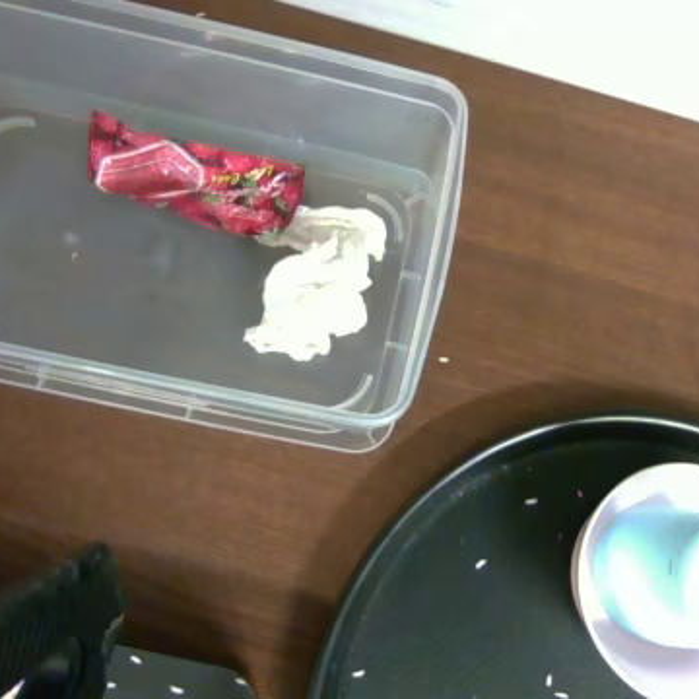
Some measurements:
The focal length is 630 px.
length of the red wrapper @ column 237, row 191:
13 centimeters
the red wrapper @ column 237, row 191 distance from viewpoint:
38 centimeters
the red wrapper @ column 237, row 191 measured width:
5 centimeters
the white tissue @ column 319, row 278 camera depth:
36 centimeters
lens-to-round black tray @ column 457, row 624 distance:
35 centimeters
